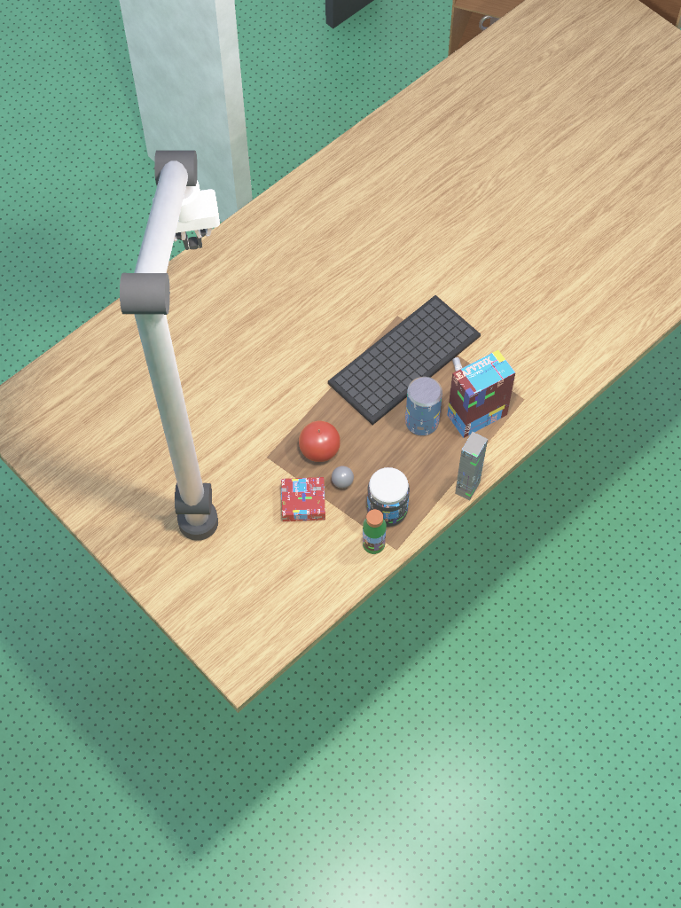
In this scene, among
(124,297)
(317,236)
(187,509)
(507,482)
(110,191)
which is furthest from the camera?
(110,191)

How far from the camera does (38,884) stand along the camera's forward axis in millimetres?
3266

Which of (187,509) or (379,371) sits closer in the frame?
(187,509)

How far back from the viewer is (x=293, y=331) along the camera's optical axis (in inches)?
116.76

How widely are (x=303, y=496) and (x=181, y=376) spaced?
0.377 metres

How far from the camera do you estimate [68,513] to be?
2.775 metres

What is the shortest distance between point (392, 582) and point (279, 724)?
0.451 m

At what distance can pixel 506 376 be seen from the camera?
8.940ft

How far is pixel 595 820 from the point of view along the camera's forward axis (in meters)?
3.329

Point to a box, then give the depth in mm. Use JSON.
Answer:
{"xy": [471, 465], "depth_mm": 2666}

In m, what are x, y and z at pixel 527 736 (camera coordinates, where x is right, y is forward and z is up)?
(0.437, 3.421, -0.662)

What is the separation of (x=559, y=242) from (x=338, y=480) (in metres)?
0.741

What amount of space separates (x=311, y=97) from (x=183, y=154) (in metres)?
2.098

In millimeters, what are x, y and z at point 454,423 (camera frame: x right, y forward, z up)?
(223, 2855, 60)

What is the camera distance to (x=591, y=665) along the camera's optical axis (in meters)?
3.502

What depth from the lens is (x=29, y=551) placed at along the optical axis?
3.645 metres

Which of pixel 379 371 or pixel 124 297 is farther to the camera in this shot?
pixel 379 371

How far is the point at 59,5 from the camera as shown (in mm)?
4505
